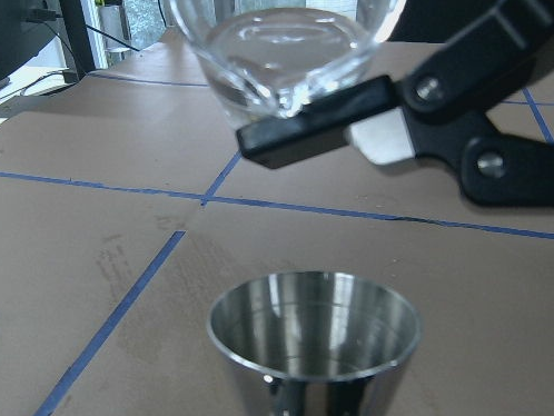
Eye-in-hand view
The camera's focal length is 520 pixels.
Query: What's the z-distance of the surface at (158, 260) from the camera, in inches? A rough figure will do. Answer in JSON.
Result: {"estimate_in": 19}
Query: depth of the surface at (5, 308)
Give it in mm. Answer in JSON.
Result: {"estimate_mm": 423}
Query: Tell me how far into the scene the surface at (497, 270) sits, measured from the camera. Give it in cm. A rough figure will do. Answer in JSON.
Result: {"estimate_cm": 46}
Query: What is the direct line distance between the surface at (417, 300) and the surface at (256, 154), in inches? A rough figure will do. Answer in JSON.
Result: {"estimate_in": 13}
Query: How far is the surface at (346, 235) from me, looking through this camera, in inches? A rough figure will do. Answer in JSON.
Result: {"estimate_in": 20}
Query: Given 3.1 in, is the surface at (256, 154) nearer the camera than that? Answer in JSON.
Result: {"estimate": false}
